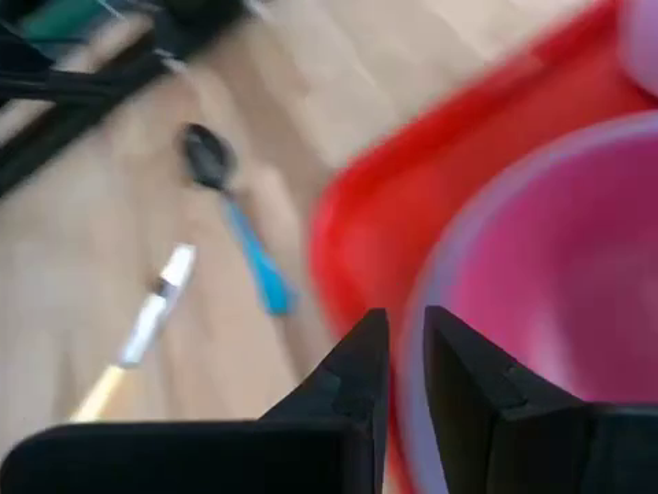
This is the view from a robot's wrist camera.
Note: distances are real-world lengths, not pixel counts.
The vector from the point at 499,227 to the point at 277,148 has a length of 24.6 centimeters.
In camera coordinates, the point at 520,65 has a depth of 27.9 centimeters.
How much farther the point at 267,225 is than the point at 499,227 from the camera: 17.2 centimeters.
